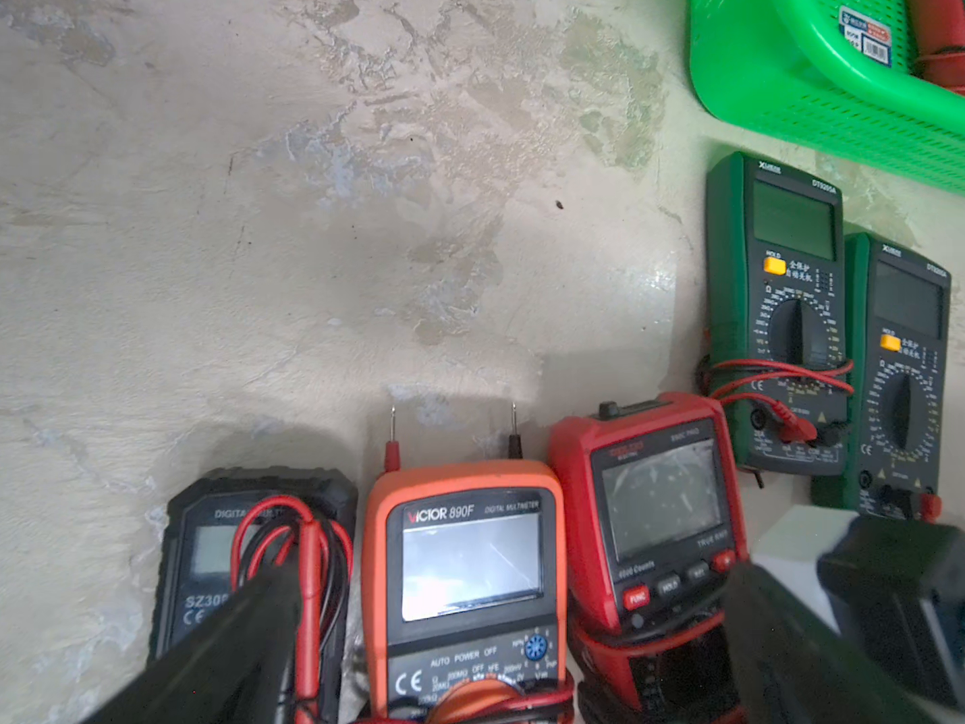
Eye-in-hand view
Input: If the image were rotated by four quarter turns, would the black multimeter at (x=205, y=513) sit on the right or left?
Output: left
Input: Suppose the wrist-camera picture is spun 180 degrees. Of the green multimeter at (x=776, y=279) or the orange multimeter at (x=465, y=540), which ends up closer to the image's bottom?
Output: the green multimeter
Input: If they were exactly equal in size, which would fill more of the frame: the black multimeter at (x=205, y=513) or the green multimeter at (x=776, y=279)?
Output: the black multimeter
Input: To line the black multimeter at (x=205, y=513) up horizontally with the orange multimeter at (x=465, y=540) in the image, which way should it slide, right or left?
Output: right
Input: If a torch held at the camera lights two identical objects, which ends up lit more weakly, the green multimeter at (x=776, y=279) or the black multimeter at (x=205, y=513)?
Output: the green multimeter
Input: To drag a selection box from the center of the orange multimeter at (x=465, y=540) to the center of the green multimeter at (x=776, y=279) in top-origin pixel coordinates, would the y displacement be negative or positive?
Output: negative
